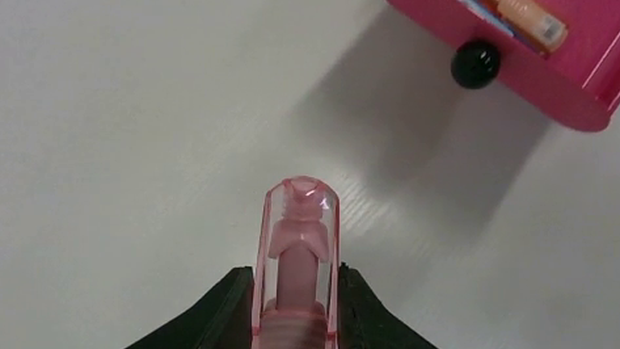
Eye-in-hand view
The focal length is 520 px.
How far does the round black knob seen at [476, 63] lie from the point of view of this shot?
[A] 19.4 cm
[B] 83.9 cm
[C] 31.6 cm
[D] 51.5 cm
[C] 31.6 cm

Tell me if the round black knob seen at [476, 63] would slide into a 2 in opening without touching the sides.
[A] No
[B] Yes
[B] Yes

